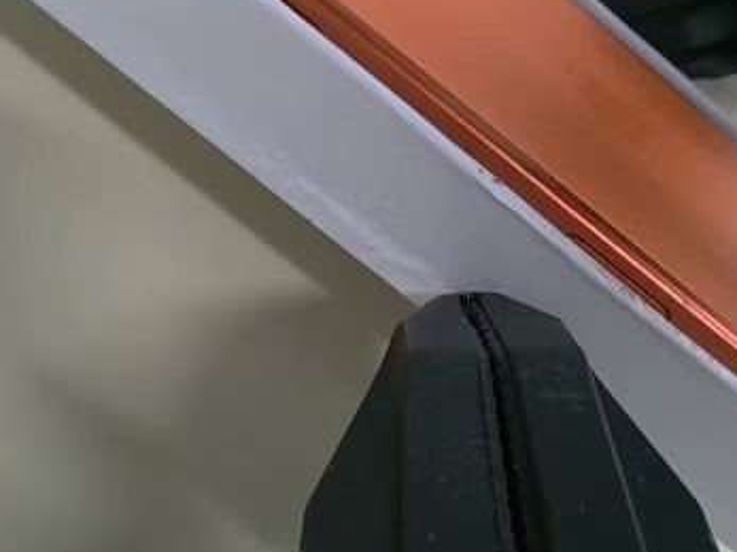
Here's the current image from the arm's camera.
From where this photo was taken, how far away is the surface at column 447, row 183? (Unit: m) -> 0.091 metres
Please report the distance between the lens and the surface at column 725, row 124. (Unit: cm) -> 16.2 centimetres
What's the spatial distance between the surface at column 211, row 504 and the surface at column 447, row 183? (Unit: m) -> 0.046 metres
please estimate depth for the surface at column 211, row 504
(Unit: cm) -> 9.9 centimetres
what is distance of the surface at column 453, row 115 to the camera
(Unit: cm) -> 10.0 centimetres
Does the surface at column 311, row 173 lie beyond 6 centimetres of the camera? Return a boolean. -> True
